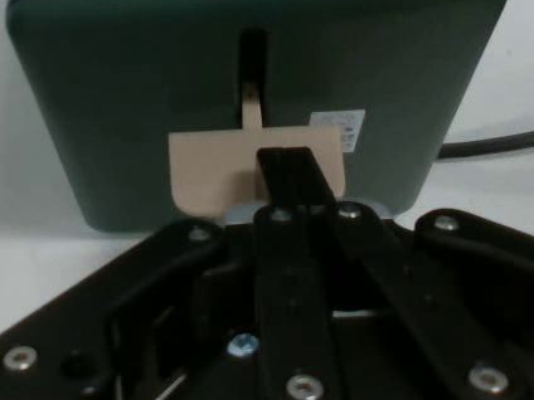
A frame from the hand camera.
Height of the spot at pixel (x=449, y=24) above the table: 14.8 cm
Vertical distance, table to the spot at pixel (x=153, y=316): 18.0 cm
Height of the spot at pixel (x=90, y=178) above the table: 7.2 cm
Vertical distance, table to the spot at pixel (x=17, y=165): 0.0 cm
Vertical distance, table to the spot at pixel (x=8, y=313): 0.0 cm
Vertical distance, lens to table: 31.2 cm
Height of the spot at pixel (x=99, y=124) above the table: 10.9 cm
